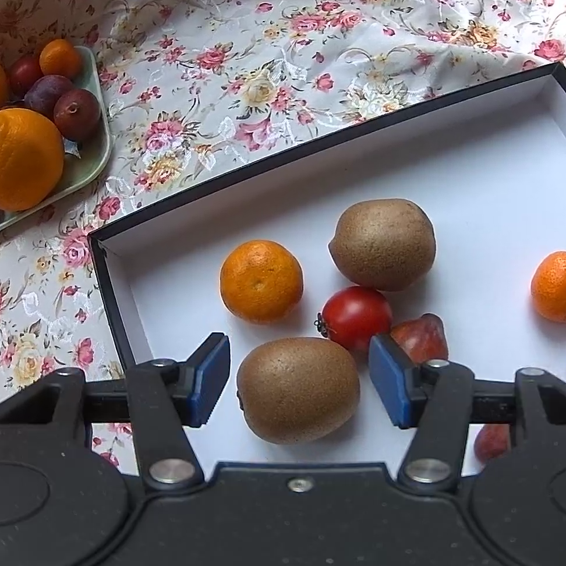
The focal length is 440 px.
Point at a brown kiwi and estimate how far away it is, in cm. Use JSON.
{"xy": [299, 398], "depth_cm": 18.3}
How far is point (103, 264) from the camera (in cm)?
21.8
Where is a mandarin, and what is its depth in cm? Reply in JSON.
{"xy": [262, 280], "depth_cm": 21.0}
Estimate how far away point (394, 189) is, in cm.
26.3
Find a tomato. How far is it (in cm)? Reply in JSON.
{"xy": [355, 318], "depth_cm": 21.1}
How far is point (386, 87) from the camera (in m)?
0.291
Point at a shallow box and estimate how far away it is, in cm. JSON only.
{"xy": [331, 141], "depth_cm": 23.5}
